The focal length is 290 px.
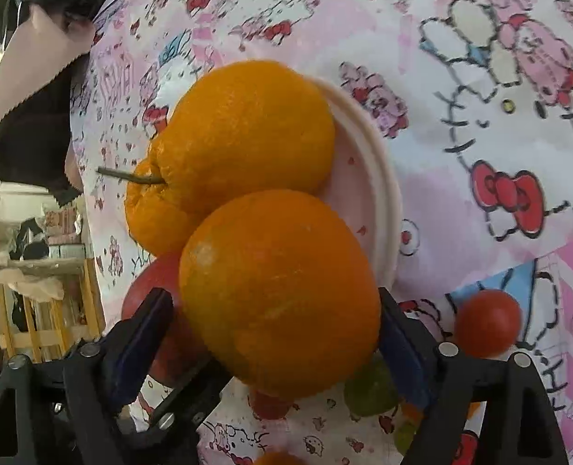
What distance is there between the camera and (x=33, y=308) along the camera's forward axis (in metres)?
1.360

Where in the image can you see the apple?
(148, 283)

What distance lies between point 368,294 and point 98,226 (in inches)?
15.79

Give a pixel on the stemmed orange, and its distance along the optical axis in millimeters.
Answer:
(246,133), 105 millimeters

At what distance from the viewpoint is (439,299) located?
0.128 metres

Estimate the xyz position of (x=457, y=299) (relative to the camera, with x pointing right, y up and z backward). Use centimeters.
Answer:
(8.5, -3.4, -12.2)

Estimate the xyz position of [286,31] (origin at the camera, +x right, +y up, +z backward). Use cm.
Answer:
(0.2, 14.5, -17.1)

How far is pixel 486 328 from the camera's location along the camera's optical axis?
93 mm

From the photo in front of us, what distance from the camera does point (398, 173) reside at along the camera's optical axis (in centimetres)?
14.2

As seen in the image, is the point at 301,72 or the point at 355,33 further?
the point at 301,72

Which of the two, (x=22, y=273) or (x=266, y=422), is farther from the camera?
(x=22, y=273)

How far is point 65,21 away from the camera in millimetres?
343

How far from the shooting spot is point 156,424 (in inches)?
3.54

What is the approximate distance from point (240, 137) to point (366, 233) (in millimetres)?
81

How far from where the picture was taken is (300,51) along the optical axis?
165mm

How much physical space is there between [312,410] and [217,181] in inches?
6.35

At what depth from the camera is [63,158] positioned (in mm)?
400

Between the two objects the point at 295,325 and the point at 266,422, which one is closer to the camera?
the point at 295,325

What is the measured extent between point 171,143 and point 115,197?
267 mm
